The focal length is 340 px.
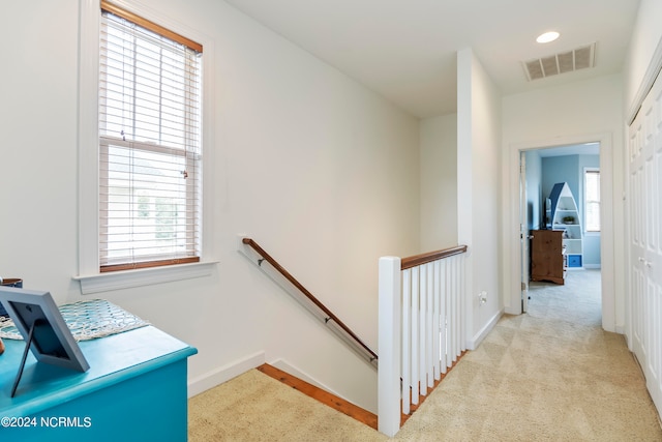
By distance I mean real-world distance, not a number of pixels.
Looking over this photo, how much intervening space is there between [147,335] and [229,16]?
2131 mm

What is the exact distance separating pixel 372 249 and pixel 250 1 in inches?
102

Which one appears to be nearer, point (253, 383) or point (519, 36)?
point (253, 383)

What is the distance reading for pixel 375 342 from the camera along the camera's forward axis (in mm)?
3811

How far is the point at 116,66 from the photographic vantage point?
1774 mm

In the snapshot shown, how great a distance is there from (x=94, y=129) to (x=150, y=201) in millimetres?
452

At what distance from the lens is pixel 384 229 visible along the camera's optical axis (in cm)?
404

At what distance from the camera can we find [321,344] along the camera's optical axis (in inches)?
118

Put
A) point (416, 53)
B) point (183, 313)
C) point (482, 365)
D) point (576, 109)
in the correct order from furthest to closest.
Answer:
point (576, 109) > point (416, 53) > point (482, 365) > point (183, 313)

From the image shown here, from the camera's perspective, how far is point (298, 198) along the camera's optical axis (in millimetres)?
2838

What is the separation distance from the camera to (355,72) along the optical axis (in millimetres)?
3393

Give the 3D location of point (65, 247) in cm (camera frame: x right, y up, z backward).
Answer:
(-125, -13, -159)

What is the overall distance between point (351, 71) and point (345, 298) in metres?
2.27

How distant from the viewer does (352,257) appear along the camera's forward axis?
347 centimetres

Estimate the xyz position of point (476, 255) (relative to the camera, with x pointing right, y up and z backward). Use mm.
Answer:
(1286, -302, -2979)

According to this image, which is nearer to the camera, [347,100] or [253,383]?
[253,383]

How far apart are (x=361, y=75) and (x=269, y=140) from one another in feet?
4.79

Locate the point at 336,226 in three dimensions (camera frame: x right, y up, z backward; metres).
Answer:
(0.06, -0.05, -3.26)

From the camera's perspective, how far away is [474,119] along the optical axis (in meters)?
2.91

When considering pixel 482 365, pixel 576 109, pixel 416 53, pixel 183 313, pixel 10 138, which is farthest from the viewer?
pixel 576 109

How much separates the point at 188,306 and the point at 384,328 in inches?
46.6

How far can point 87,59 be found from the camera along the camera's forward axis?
64.3 inches

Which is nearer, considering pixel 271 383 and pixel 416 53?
pixel 271 383
